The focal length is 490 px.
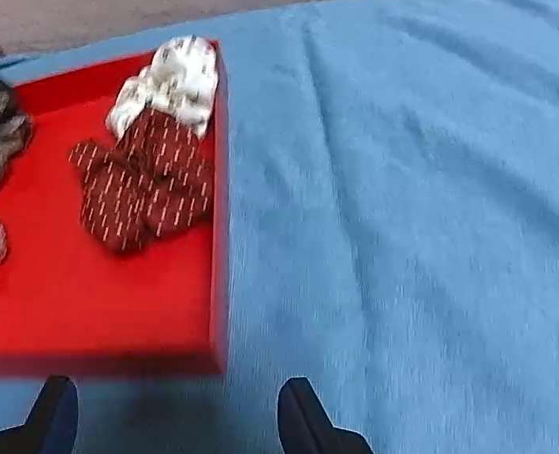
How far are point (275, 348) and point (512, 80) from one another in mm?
263

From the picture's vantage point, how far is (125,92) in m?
0.32

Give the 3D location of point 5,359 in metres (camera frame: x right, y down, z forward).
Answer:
(-0.125, 0.061, 0.191)

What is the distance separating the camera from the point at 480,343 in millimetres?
207

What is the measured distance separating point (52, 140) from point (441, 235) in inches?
10.91

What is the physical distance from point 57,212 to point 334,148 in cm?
17.9

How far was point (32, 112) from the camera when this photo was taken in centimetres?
35.1

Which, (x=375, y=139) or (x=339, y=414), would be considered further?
(x=375, y=139)

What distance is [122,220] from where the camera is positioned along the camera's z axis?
0.24 metres

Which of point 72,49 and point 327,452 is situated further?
point 72,49

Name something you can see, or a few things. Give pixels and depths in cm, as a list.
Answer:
- soft blue sheet (461, 207): 25.5 cm
- red tray (59, 302): 24.0 cm

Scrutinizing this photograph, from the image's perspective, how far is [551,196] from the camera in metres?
0.25

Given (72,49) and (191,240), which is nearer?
(191,240)

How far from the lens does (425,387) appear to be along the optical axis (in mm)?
198

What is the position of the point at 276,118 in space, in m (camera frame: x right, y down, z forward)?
(-0.001, -0.072, 0.320)

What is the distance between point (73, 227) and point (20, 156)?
10.2 cm

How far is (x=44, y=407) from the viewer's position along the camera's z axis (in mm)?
89

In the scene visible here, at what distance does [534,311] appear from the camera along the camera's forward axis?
212 mm
